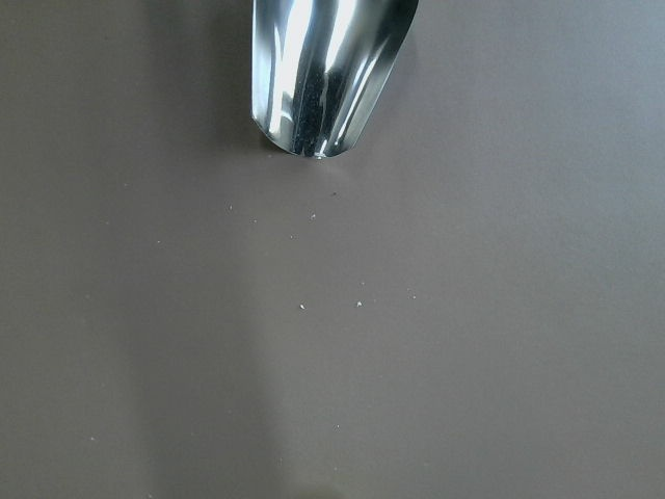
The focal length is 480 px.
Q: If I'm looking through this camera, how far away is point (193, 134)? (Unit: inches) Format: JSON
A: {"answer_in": 12.7}
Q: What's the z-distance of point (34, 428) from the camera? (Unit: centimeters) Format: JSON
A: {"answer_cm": 33.3}
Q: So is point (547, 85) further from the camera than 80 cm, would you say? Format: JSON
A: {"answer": false}
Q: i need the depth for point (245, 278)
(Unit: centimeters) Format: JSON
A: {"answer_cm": 33.0}
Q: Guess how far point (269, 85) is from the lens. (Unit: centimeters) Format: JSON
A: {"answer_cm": 29.8}
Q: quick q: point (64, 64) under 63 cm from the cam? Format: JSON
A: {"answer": true}
